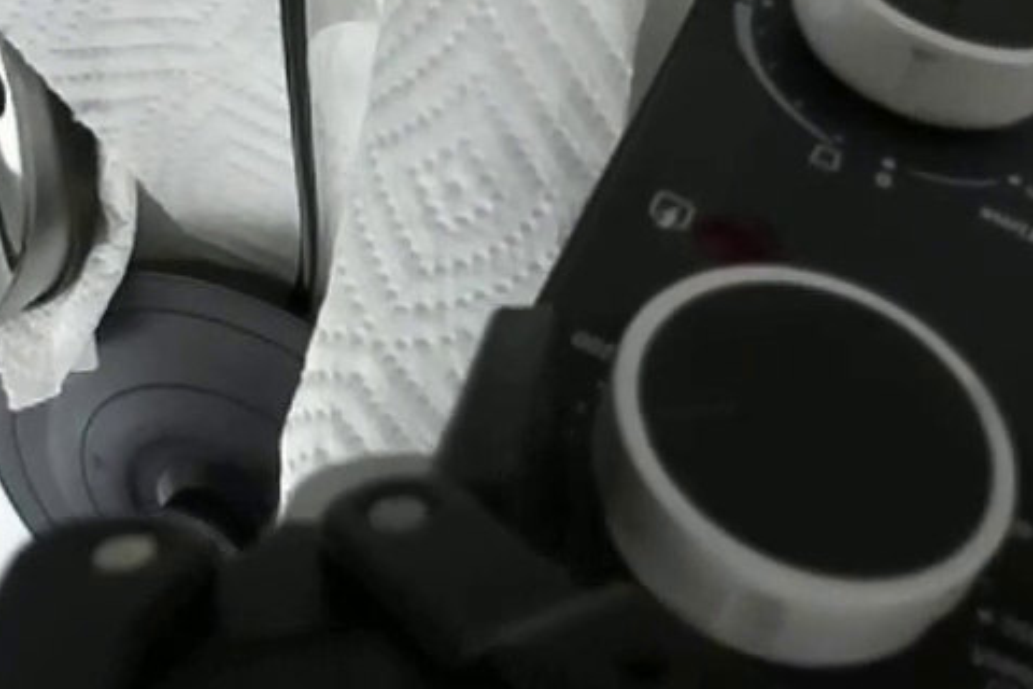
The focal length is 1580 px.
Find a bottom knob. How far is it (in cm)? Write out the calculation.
Position in the image: (801, 429)
Edges: (611, 373), (987, 561)
Size in pixels = √((987 − 611)² + (561 − 373)²) = 420 px
Actual size ≈ 4.0 cm
Distance from the camera = focal length × actual size / size in pixels = 1580 × 4.0 / 420 = 15.0 cm
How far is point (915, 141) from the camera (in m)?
0.22
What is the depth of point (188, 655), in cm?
10.6
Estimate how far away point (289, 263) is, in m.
0.38
